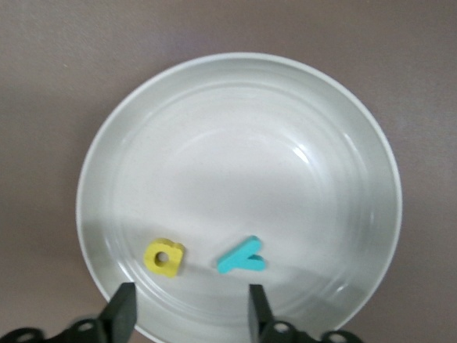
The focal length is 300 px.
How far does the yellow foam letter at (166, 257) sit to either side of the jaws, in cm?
Looks like 2.2cm left.

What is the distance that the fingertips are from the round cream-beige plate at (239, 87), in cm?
Looks like 12.4cm.

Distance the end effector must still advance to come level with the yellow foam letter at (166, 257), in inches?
Roughly 1.9in ahead of the tips.

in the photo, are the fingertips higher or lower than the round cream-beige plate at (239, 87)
The fingertips are lower in the photo.

